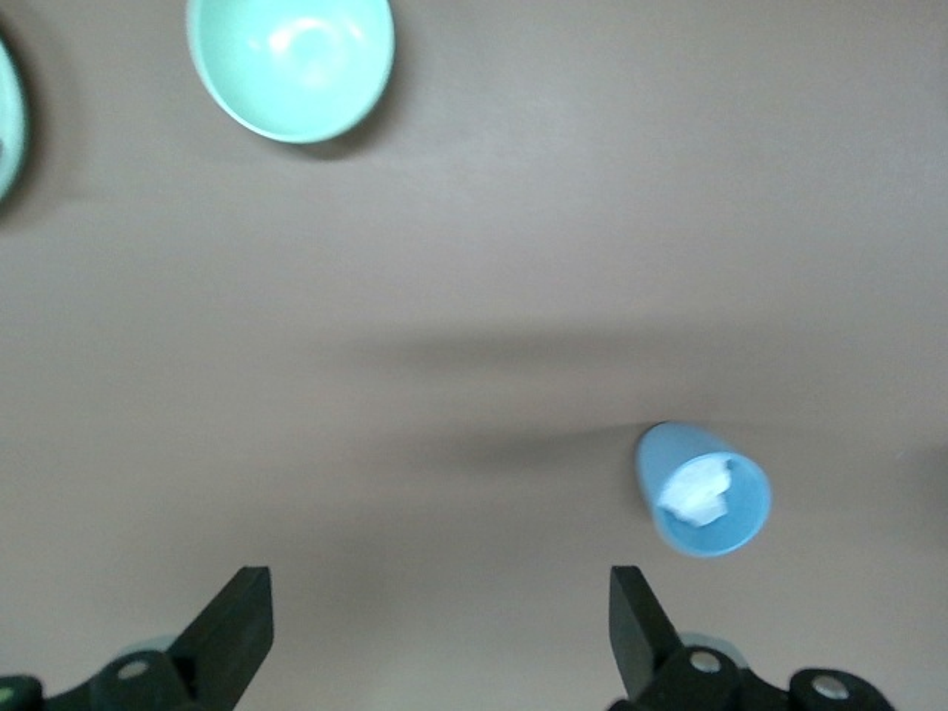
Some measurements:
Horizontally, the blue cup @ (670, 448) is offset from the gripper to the right.
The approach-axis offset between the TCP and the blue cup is 275 mm.
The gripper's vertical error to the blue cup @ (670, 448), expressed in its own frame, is 28 mm down.
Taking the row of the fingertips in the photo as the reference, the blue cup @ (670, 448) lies above it.
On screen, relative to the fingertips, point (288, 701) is lower.
